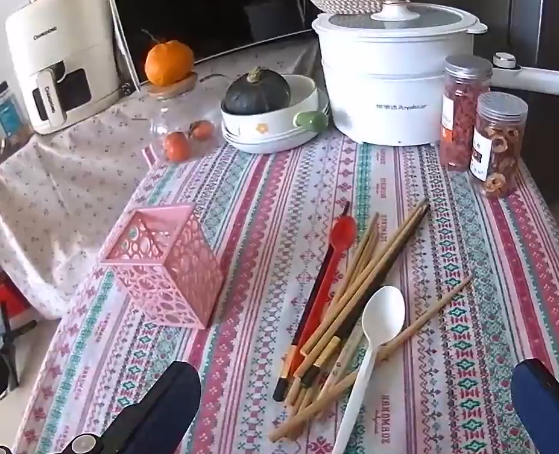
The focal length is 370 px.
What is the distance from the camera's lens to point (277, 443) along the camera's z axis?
252 millimetres

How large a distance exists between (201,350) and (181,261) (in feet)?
0.286

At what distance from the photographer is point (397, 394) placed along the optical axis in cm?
25.7

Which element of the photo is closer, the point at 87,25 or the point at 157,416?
the point at 157,416

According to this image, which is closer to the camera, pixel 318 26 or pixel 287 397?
pixel 287 397

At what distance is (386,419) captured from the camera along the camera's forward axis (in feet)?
0.804

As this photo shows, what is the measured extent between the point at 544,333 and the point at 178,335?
34.6cm

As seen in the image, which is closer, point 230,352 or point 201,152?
point 230,352

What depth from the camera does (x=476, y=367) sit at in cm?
25.3

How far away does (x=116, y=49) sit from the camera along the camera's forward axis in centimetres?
67.7

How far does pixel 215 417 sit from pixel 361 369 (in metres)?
0.130

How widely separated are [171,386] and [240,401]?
0.216 metres

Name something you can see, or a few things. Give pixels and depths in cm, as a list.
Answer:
- jar labels (483, 150): 36.4 cm

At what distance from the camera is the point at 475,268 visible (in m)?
0.327

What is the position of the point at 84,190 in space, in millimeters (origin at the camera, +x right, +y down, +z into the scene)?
(-443, -88, 751)

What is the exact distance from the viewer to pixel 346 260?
37.9 cm

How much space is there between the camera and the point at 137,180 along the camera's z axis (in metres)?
0.795

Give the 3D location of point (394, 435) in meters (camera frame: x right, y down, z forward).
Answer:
(0.079, 0.153, 0.233)
